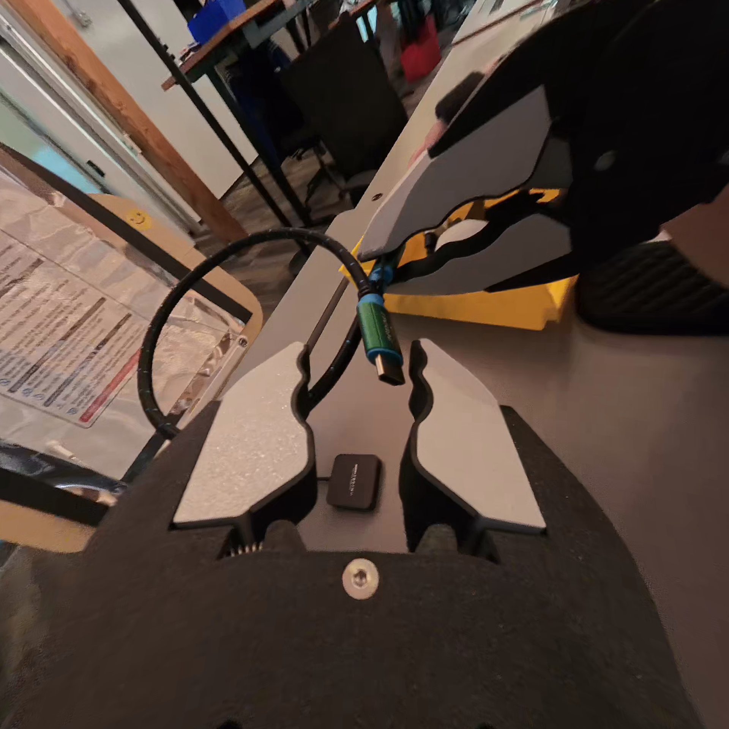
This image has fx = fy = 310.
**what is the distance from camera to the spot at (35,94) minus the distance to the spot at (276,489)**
Just about 2.62 m.

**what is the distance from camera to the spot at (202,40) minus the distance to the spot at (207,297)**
Just about 1.36 m.

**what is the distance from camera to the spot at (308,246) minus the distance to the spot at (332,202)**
Just about -0.54 m.

